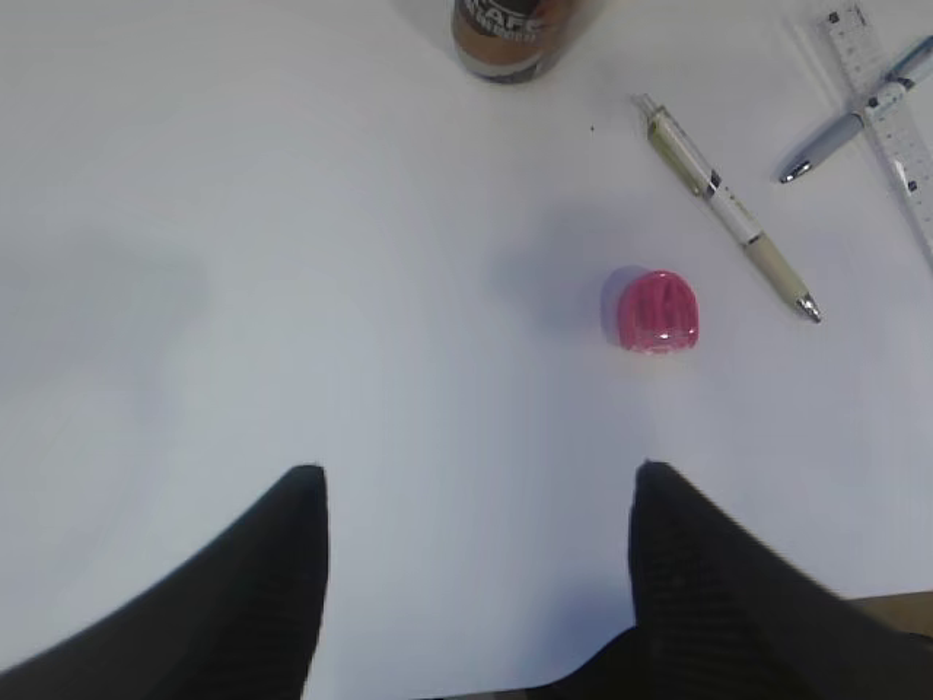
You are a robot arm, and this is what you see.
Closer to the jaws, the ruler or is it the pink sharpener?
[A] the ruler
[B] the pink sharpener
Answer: B
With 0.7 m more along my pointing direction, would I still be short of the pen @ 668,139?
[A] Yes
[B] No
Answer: B
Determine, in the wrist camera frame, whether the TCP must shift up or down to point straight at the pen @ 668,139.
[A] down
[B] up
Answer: B
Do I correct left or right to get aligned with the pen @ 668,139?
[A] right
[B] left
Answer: A
